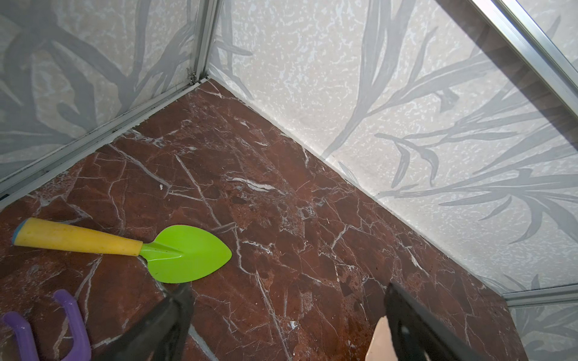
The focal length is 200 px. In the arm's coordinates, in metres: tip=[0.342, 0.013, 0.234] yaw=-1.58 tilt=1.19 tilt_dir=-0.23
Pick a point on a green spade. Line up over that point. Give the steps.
Green spade: pixel (185, 253)
Where the gripper would land: (194, 330)
Gap right in the image ≈ -0.035 m
Gap up in the image ≈ 0.081 m
Image right, in the arm's axes = (cos(yaw), sin(yaw)) = (cos(-1.58), sin(-1.58)) = (-0.009, -1.000)
Image up, in the arm's axes = (-sin(yaw), cos(yaw)) = (1.000, -0.009)
Move = gap right × image right + gap up × image up = -0.035 × (-0.009, -1.000) + 0.081 × (1.000, -0.009) = (0.081, 0.034) m
New position = tip + move = (0.342, 0.013) + (0.081, 0.034) = (0.423, 0.047) m
Distance to move = √(0.081² + 0.034²) = 0.088 m
Lined up to begin with (within 0.02 m)? 0.088 ≥ 0.02, so no
